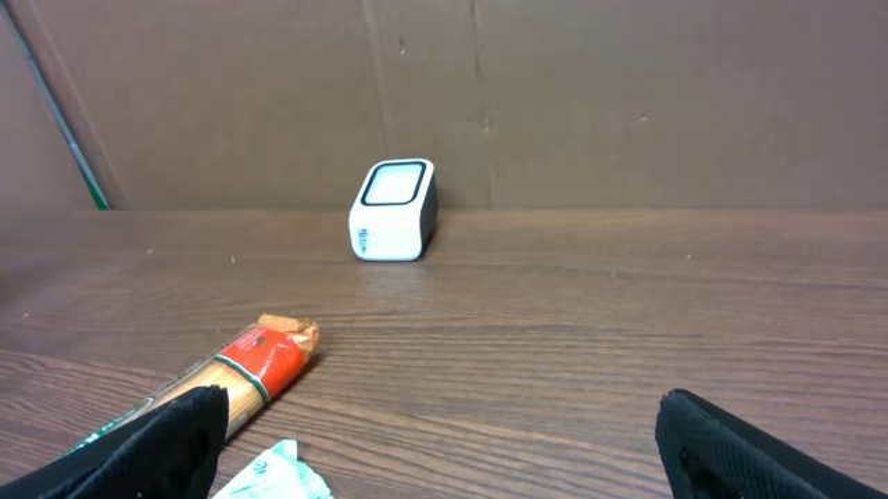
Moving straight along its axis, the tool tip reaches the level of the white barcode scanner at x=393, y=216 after 16.3 inches.
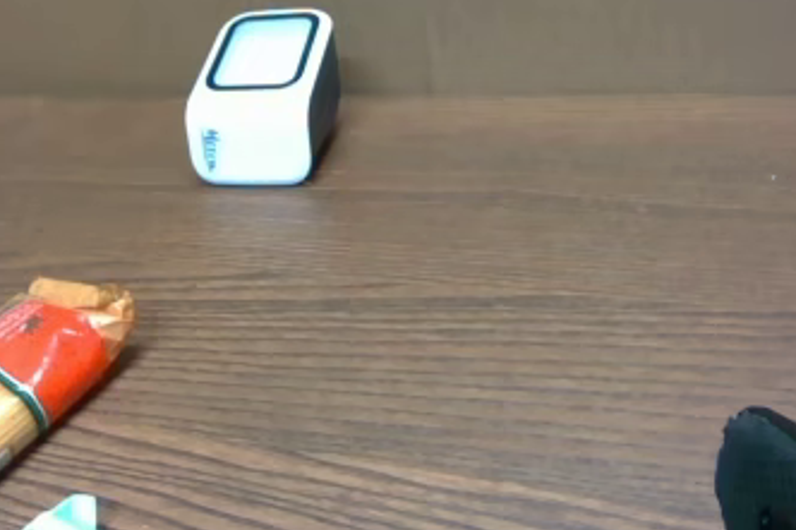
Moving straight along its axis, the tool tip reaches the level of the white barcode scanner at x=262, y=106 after 16.4 inches.
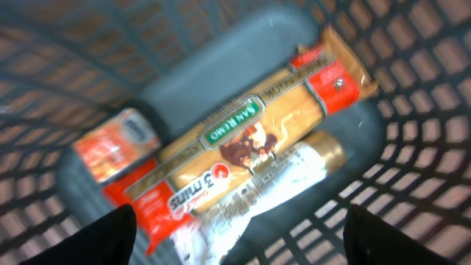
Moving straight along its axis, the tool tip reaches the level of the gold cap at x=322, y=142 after 6.1 inches.
